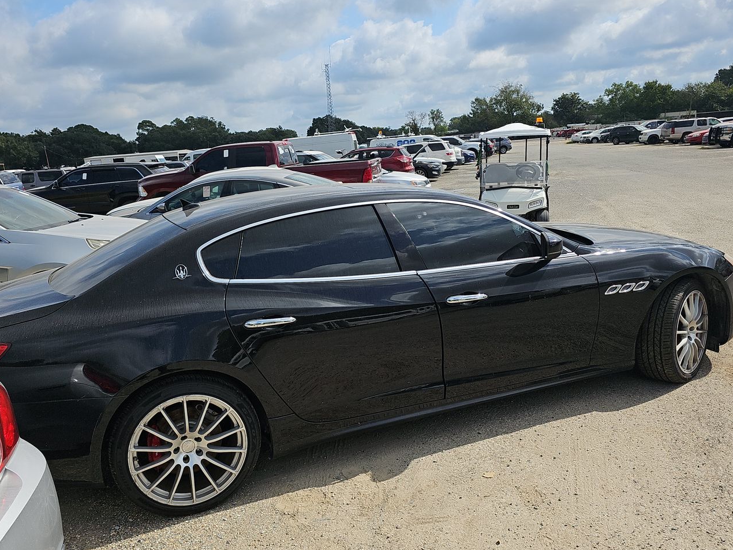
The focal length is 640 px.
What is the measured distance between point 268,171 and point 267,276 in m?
6.95

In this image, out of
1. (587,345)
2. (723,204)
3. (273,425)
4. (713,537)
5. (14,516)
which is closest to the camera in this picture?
(14,516)

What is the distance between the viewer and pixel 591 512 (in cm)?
307

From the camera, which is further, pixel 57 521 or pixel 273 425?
pixel 273 425

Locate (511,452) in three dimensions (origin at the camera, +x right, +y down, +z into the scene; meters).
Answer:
(0.83, 1.02, 3.66)

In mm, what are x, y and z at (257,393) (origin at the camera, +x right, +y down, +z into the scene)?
(-561, 609, 3258)

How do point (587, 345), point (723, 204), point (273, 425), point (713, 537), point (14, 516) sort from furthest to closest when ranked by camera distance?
point (723, 204) > point (587, 345) > point (273, 425) > point (713, 537) > point (14, 516)

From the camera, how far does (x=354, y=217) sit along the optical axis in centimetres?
367

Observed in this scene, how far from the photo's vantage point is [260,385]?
325cm

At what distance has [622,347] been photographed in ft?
13.8

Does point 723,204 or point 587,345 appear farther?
point 723,204

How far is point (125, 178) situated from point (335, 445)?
54.7 ft

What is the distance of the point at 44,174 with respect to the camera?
3338 cm

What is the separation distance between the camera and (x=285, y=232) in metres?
3.52

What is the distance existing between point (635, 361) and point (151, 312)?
10.4 ft

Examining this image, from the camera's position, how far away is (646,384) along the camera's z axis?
4427 millimetres

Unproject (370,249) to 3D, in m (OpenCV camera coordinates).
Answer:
(0.02, -0.15, 3.64)

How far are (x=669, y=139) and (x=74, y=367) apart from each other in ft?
174

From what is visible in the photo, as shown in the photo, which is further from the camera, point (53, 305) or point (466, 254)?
point (466, 254)

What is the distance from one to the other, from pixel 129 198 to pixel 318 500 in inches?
637

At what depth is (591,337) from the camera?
4.06 metres

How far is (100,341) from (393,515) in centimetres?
166

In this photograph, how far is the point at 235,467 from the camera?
3.27 m
